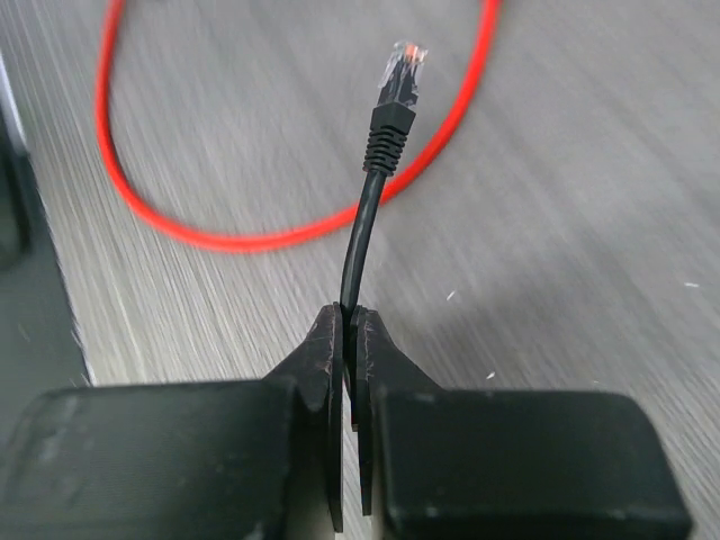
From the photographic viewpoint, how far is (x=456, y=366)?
0.17 meters

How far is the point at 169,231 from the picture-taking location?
219 millimetres

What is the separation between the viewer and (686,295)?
0.16 metres

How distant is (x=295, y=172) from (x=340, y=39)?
0.07m

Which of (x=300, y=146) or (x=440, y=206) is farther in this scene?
(x=300, y=146)

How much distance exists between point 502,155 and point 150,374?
0.19 metres

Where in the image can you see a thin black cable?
(358, 241)

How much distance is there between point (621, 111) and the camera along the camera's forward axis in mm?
174

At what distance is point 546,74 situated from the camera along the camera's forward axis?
7.29 inches

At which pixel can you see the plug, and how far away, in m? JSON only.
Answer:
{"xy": [396, 84], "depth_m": 0.141}

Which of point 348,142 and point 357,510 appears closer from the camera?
point 357,510

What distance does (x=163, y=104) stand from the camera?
0.24 meters

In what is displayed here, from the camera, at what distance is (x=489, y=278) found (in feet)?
0.57

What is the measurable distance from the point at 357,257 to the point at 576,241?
8.8cm

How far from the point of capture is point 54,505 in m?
0.03

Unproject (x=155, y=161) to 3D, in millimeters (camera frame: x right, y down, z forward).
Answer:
(-109, -57, 232)

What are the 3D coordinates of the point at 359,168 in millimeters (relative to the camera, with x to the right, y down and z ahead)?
(-1, -46, 200)

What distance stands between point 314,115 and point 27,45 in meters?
0.21
